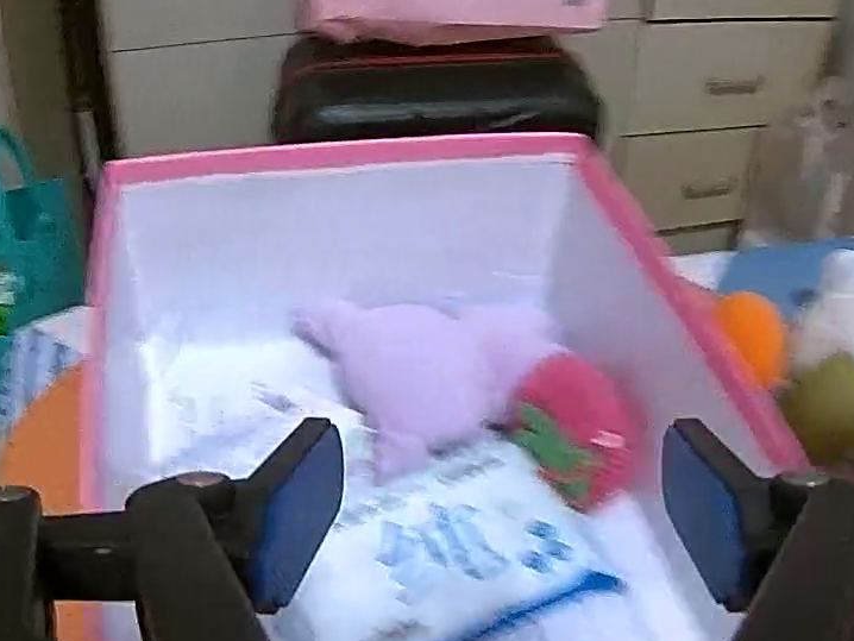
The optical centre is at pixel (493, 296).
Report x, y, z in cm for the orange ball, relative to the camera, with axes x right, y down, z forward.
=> (12.7, 4.3, 42.3)
